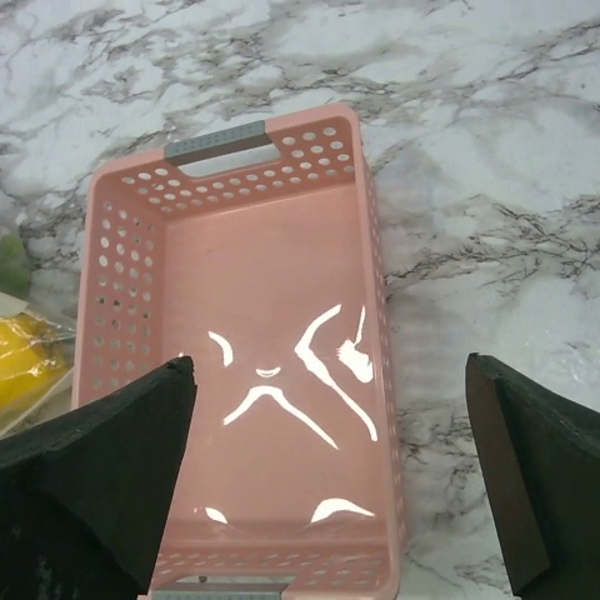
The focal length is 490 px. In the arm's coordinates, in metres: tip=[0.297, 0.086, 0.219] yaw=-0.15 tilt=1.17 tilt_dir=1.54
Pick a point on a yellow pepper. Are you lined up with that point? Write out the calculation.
Yellow pepper: pixel (6, 365)
Where the gripper would land if lowered straight down: (426, 409)
Error right in the image ≈ -0.285 m
Error up in the image ≈ 0.035 m
Image right, in the arm's axes = (cos(yaw), sin(yaw)) = (cos(-0.15), sin(-0.15)) = (0.989, -0.149)
Image up, in the arm's axes = (-sin(yaw), cos(yaw)) = (0.149, 0.989)
Move = error right × image right + error up × image up = -0.285 × (0.989, -0.149) + 0.035 × (0.149, 0.989) = (-0.277, 0.077) m
Target = tip + move = (0.297, 0.086) + (-0.277, 0.077) = (0.020, 0.163) m
Distance to move = √((-0.277)² + 0.077²) = 0.288 m
Lined up (within 0.02 m)? 0.288 ≥ 0.02, so no
